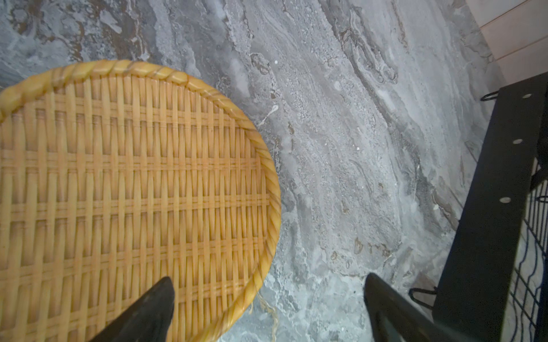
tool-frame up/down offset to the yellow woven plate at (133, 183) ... Up by 0.03 m
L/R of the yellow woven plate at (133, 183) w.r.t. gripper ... Left
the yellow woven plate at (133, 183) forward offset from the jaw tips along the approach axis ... 0.05 m
